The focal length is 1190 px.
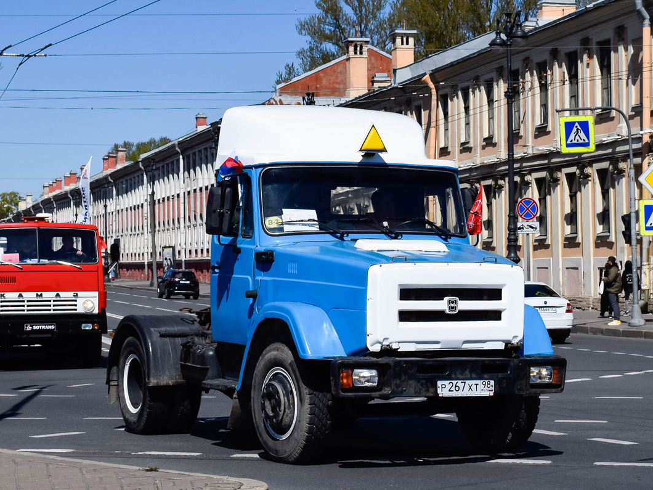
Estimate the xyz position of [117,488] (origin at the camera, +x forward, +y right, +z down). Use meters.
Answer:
(7.52, -1.32, 1.54)

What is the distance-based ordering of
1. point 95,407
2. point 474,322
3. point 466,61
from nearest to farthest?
point 474,322 < point 95,407 < point 466,61

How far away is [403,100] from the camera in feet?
185

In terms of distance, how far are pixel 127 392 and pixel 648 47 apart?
28.6m

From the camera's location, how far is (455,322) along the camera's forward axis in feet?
28.6

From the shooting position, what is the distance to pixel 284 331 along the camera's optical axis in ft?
30.1

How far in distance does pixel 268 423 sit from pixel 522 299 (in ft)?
7.16

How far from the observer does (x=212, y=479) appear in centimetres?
784

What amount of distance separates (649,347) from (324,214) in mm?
16455

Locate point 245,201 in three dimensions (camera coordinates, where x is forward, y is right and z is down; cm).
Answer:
(1009, -69, -37)

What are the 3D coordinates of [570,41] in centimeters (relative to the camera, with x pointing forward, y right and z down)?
(4191, 862, -719)

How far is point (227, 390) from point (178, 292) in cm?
5114

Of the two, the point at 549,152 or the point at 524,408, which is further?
the point at 549,152

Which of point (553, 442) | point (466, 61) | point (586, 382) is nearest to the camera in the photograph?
point (553, 442)

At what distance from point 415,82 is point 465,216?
1764 inches

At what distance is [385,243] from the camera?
939cm

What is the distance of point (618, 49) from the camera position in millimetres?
38524

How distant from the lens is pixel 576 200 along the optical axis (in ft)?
136

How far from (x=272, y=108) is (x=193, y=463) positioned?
3237 mm

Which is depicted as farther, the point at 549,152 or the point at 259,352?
the point at 549,152

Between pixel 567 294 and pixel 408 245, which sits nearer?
pixel 408 245

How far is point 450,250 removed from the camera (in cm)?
954

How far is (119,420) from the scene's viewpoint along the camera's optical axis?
12.6 meters
